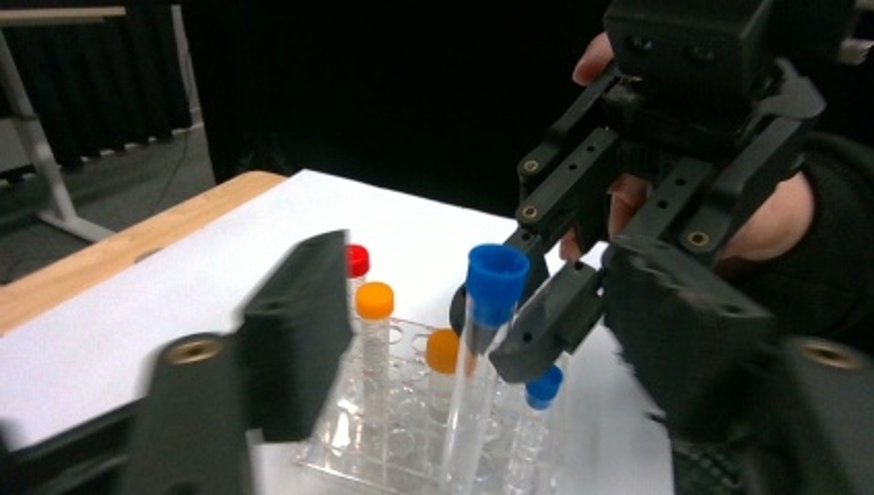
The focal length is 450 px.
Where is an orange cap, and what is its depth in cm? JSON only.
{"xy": [442, 351], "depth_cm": 21.2}
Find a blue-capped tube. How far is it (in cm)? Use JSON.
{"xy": [495, 262], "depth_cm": 12.9}
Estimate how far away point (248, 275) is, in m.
0.443
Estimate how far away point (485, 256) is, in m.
0.129
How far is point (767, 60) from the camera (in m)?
0.143
